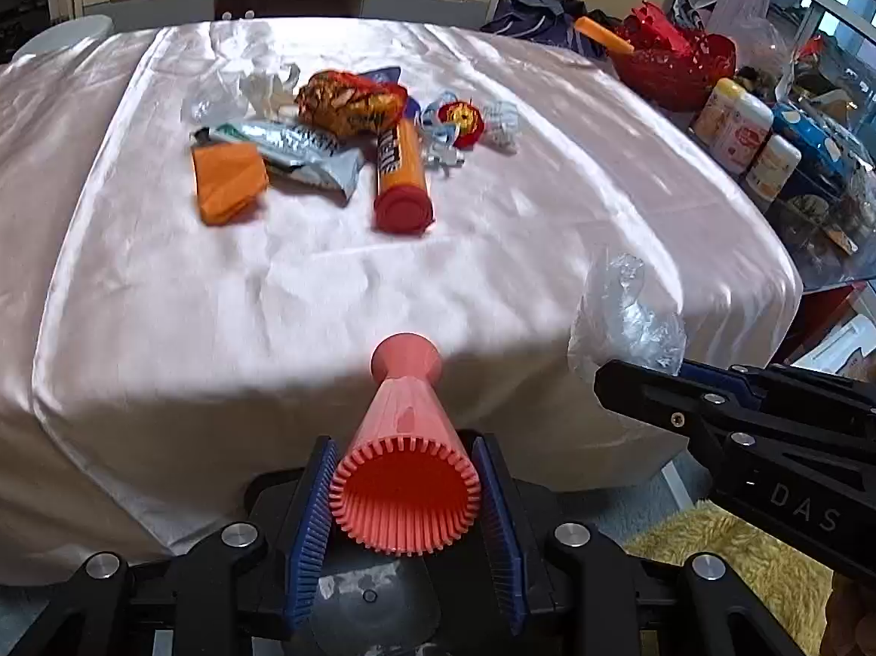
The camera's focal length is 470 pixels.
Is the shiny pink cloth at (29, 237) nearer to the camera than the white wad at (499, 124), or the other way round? The shiny pink cloth.
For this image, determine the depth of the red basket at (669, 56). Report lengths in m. Approx. 0.476 m.
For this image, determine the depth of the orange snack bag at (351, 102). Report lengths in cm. Approx. 26.4 cm.
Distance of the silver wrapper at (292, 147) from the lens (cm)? Approx. 27.1 cm.
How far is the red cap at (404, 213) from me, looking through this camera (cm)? Approx. 24.7 cm.
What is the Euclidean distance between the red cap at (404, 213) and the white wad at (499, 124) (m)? Approx. 0.143 m.
